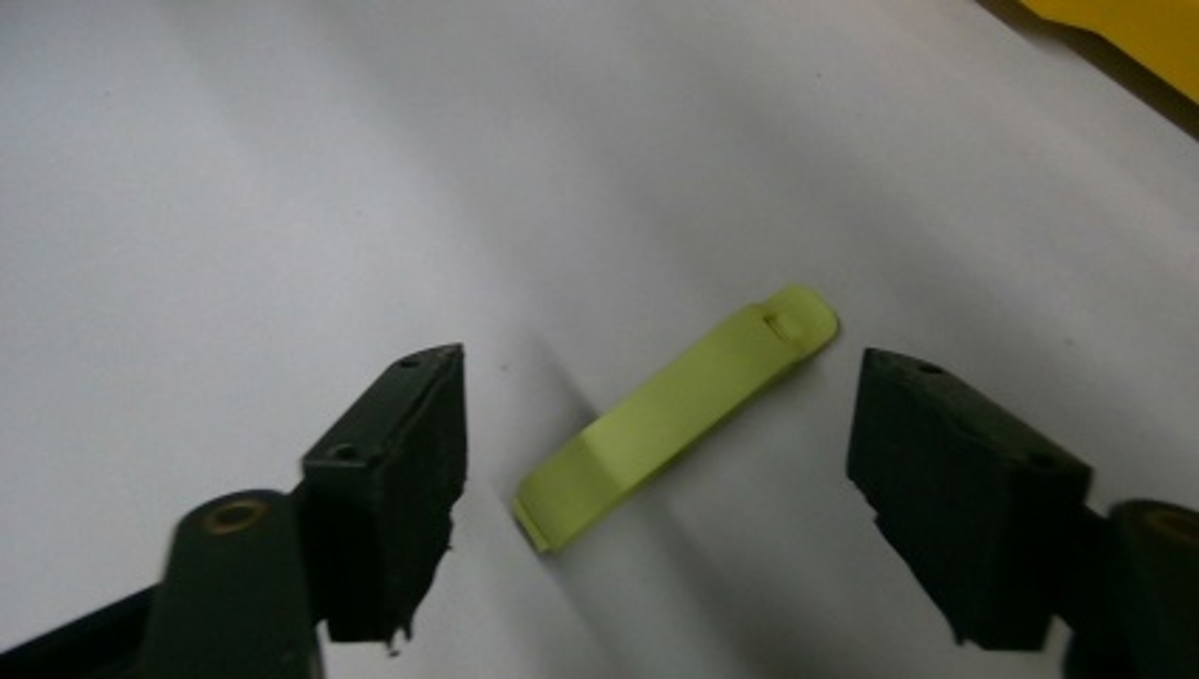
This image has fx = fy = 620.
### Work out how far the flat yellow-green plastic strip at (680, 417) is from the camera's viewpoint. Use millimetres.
106 millimetres

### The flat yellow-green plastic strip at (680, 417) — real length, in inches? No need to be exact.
3 inches

